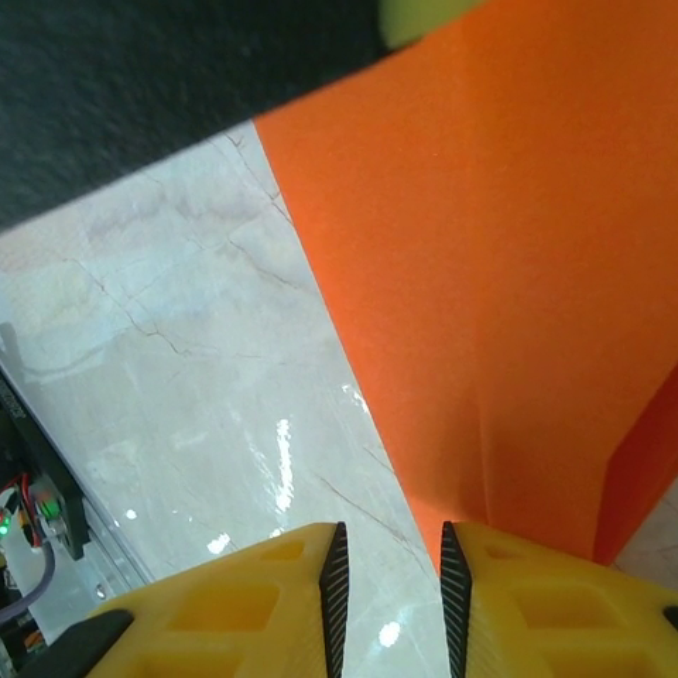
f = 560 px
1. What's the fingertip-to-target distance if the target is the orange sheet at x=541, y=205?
Looks like 0.060 m.
